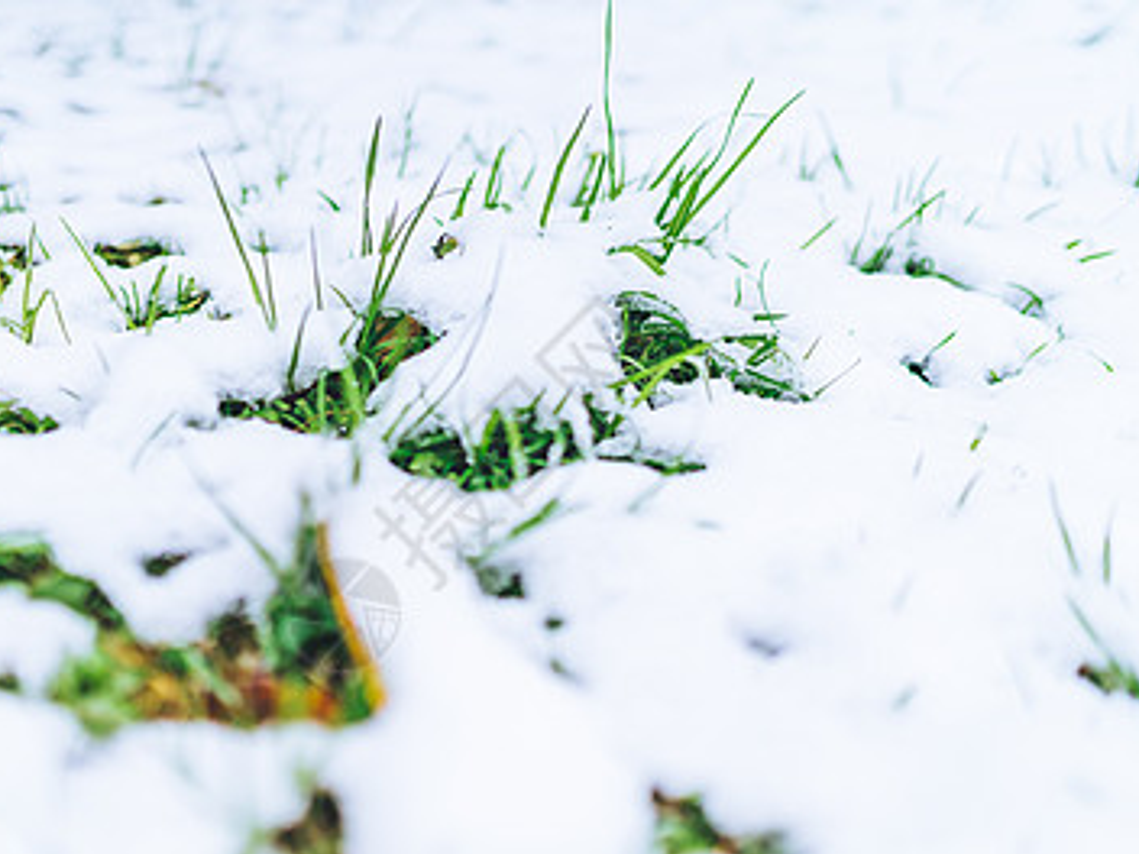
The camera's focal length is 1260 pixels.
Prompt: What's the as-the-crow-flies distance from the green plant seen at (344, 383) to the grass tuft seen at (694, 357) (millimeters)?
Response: Estimated: 165 mm.

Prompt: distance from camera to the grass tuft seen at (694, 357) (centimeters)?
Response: Looks like 58.9 cm.

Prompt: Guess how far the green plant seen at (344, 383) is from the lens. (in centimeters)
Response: Estimated at 55.0 cm.

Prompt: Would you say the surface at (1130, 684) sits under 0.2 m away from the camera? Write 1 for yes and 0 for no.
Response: 0

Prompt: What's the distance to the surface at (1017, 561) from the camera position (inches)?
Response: Looks like 19.1 in.

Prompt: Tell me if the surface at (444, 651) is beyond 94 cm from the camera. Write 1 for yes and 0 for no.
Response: 0

